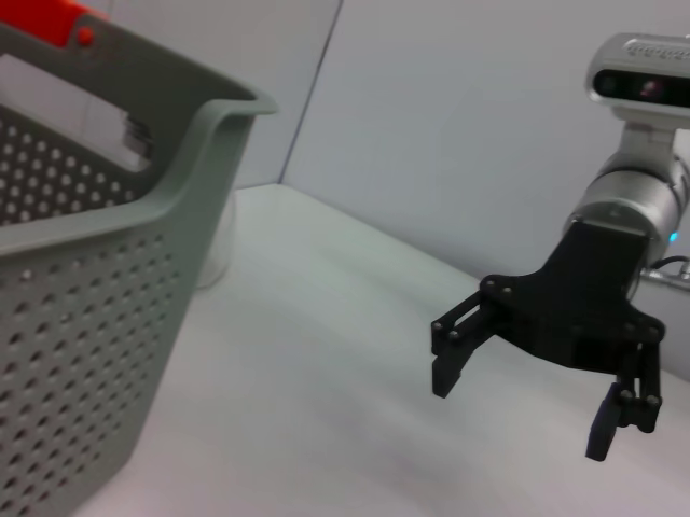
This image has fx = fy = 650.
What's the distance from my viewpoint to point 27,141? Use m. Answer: Somewhere near 0.351 m.
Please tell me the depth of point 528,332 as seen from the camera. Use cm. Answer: 34.2 cm or so.
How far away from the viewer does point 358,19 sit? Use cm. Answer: Approximately 82.4 cm.
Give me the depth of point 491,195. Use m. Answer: Somewhere near 0.821 m.
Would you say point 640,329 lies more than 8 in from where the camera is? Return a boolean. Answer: true
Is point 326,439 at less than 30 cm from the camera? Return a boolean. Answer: false
